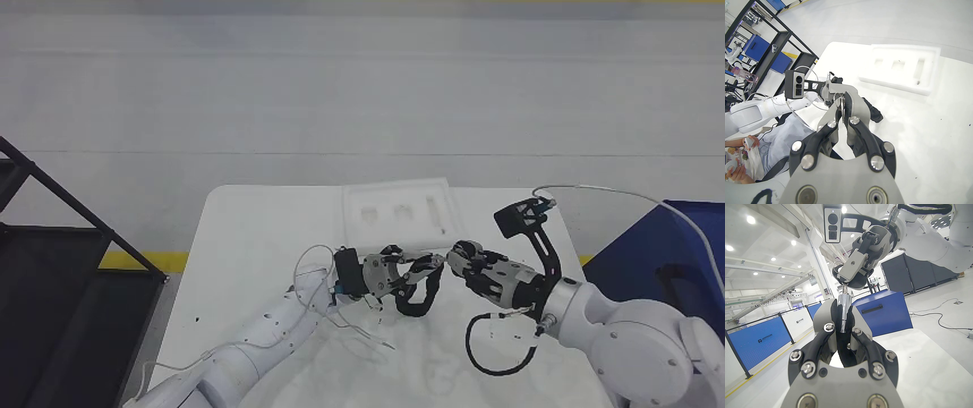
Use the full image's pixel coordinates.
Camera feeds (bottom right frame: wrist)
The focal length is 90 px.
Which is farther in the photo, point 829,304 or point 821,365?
point 829,304

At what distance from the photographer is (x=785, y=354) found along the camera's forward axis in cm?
256.3

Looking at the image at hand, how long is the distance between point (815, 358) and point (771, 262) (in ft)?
21.104

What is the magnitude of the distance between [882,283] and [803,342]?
4.702 metres

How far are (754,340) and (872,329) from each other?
2982 mm

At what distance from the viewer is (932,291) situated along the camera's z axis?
9.857ft

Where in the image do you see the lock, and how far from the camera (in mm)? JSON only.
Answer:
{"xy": [844, 302], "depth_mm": 119}

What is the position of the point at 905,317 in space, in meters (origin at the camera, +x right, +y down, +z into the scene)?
(0.381, 0.060, 0.567)

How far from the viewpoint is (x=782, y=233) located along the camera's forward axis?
137.87 inches

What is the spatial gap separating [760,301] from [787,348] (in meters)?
5.368

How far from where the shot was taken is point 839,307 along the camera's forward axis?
0.388 feet

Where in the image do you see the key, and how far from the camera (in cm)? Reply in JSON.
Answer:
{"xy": [845, 289], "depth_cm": 13.6}

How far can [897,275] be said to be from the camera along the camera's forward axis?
3.645 metres

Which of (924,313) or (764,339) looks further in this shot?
(764,339)

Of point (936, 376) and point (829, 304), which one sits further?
point (936, 376)

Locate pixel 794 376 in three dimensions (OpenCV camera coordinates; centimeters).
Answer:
(-3.3, 4.6, 5.9)

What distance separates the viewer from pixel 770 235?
3.425 meters

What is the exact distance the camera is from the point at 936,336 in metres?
1.154

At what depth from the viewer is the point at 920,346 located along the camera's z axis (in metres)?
0.361
